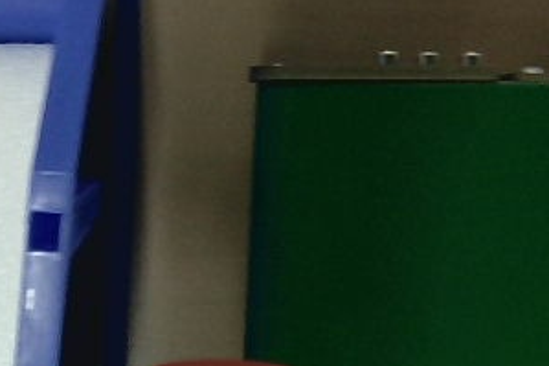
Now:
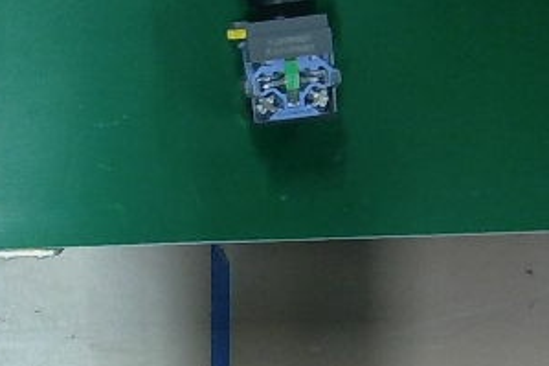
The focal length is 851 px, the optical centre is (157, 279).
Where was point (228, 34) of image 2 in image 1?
out of view
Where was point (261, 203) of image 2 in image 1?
out of view
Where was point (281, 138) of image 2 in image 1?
out of view
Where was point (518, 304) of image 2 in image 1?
out of view
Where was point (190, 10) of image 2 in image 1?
out of view
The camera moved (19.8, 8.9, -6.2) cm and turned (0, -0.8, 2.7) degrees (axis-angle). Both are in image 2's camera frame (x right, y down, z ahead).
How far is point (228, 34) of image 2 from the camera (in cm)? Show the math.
Same point in image 1: out of view, so can't triangulate
Estimated depth ≈ 35.6 cm
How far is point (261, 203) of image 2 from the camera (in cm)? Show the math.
Same point in image 1: out of view, so can't triangulate
Estimated depth ≈ 36.8 cm
